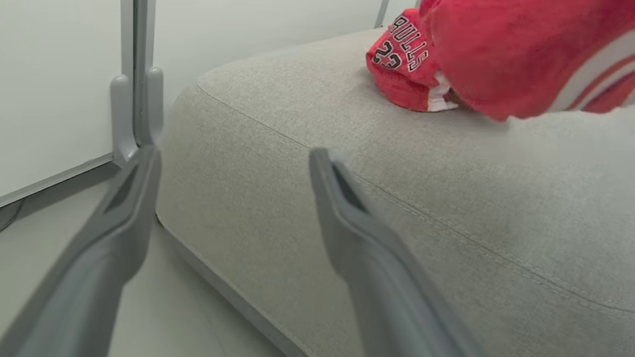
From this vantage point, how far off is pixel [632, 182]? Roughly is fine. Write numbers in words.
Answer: four hundred forty-seven millimetres
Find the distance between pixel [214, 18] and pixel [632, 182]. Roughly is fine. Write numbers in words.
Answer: seven hundred twenty-six millimetres
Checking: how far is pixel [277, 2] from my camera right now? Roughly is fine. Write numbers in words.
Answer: nine hundred fifty-two millimetres
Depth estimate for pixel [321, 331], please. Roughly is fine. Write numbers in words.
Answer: four hundred thirty-eight millimetres
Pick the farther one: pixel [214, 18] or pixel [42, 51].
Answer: pixel [214, 18]
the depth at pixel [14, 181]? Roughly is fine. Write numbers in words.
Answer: five hundred seventy-nine millimetres
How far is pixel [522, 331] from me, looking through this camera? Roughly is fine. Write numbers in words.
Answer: three hundred twenty-six millimetres
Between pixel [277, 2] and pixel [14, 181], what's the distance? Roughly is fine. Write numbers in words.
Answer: seven hundred fifteen millimetres
